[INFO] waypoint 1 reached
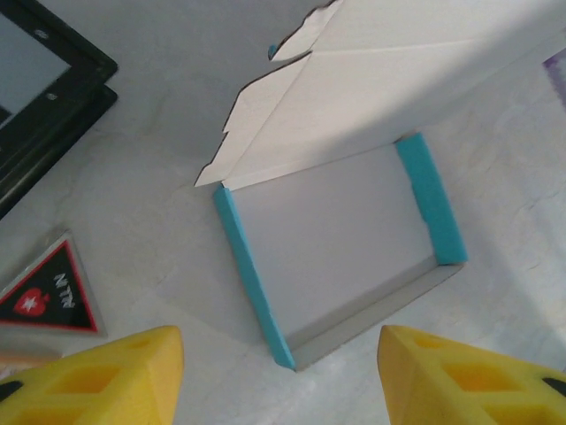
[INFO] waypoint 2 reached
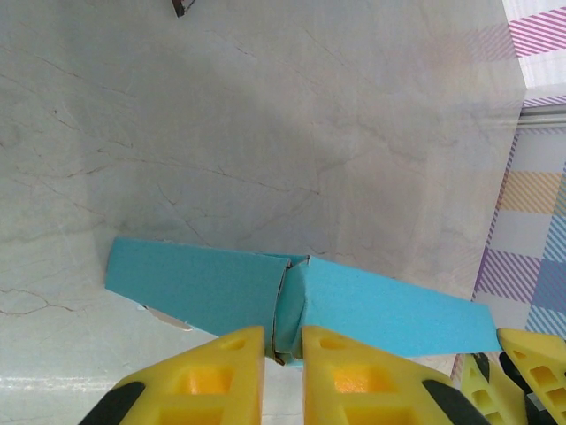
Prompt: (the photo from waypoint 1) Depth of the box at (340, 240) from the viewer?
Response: 30.0 centimetres

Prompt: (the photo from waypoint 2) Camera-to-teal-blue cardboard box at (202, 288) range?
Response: 13.6 centimetres

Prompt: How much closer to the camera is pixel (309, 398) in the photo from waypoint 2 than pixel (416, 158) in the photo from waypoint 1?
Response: 26.8 centimetres

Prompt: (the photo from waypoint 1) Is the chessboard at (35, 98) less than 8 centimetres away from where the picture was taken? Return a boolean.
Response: false

